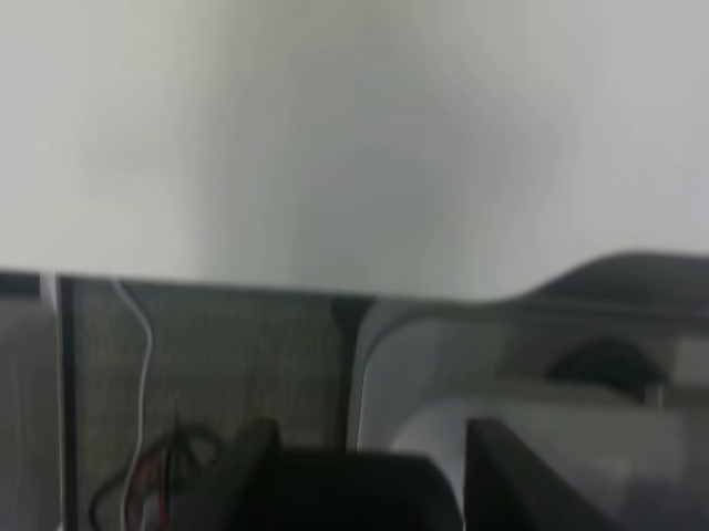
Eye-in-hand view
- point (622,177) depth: 25.0 cm.
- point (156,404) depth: 106.4 cm.
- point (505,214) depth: 25.4 cm.
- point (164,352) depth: 103.6 cm.
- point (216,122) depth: 24.6 cm.
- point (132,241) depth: 26.0 cm.
